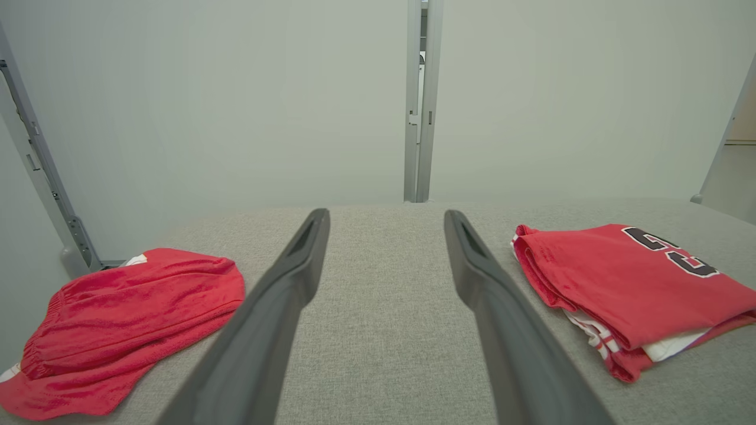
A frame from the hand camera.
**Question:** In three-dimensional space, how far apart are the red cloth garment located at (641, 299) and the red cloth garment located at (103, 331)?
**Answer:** Approximately 501mm.

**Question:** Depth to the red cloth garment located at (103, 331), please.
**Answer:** Approximately 243mm.

